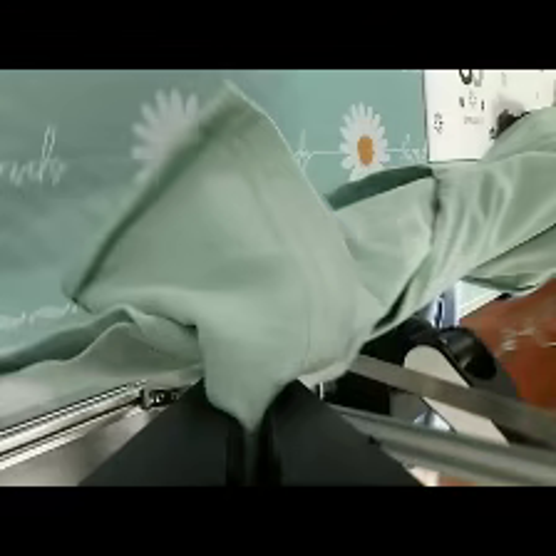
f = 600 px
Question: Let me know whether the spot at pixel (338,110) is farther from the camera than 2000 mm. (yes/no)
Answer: no

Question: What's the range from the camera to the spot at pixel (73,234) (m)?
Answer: Its depth is about 0.451 m.

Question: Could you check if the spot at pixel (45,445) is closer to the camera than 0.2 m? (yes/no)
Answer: no

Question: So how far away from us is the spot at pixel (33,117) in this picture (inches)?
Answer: Approximately 17.1 in.

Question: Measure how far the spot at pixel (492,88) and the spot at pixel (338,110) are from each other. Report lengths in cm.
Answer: Just about 55.4 cm.

